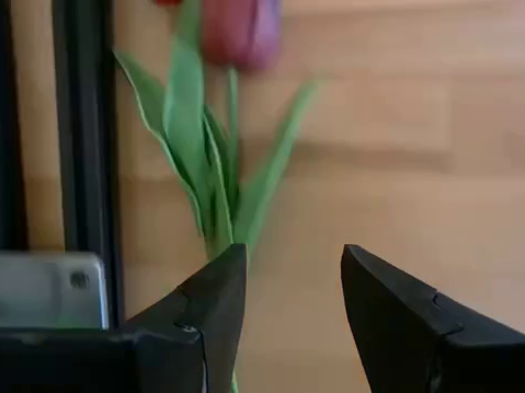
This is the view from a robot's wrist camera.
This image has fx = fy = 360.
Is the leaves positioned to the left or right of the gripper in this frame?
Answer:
left
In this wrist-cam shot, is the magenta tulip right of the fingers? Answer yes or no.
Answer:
no
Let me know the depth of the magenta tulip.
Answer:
~14.8 cm
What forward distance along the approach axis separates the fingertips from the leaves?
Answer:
~6.5 cm
